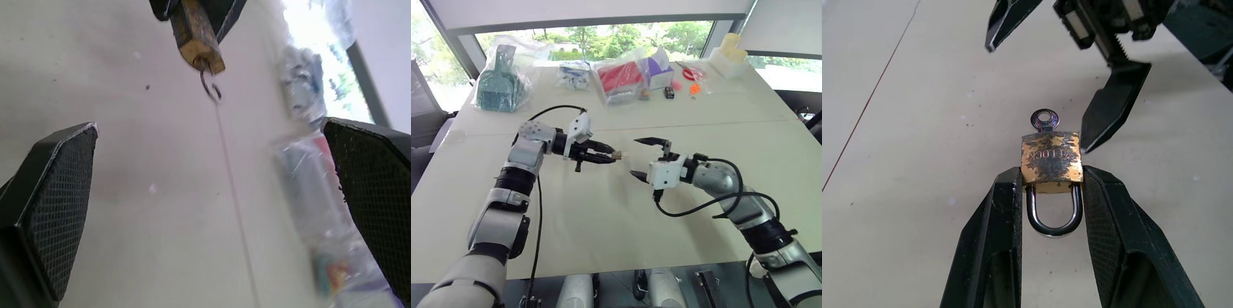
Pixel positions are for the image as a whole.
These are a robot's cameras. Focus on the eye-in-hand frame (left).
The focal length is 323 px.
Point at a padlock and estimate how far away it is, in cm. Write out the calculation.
Location: (195, 31)
Edge pixels: (179, 1), (210, 72)
Size in the image = √((210 − 179)² + (72 − 1)²) = 77 px
Real size ≈ 2.8 cm
Distance = focal length × real size / size in the image = 323 × 2.8 / 77 = 11.7 cm
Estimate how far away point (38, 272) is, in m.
0.062
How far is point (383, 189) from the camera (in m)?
0.072
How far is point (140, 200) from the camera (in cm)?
18.9
